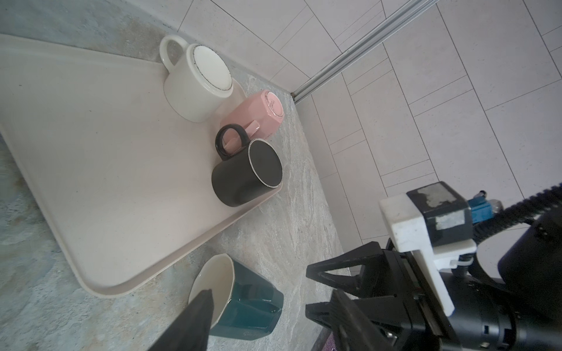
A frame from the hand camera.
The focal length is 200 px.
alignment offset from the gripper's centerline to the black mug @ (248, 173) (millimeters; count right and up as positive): [-35, -27]
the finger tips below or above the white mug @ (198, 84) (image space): below
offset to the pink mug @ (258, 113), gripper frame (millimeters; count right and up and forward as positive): [-25, 37, 286]
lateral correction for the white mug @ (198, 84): left
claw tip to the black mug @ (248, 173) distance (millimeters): 202
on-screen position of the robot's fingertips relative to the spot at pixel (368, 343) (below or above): above
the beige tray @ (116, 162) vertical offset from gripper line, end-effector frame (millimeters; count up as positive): 2
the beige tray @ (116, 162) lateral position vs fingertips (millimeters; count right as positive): -191
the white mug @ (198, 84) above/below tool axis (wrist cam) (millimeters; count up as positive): 80
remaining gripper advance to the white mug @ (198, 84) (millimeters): 250
